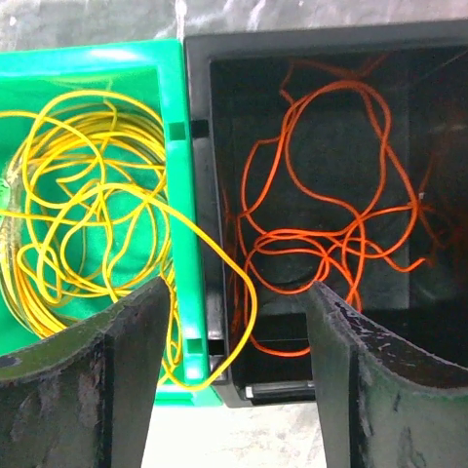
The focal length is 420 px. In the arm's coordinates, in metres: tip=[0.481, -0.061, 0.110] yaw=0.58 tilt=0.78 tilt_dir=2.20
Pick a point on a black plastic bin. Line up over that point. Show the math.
Black plastic bin: at (437, 77)
Where the gripper would land: (244, 268)
Offset right in the picture ≈ 0.086 m
Offset up in the picture ≈ 0.085 m
Picture right, in the arm's axes = (cos(yaw), sin(yaw)) = (cos(0.58), sin(0.58)) = (0.836, 0.548)
Picture up, in the arm's axes = (-sin(yaw), cos(yaw)) = (-0.548, 0.836)
Move = offset right × picture right + offset up × picture up = 0.086 × (0.836, 0.548) + 0.085 × (-0.548, 0.836) = (0.025, 0.118) m
Goal = tip + move = (0.481, -0.061) + (0.025, 0.118) = (0.506, 0.057) m
Length of the move = √(0.025² + 0.118²) = 0.121 m
Already lined up (within 0.02 m)? 0.121 ≥ 0.02, so no
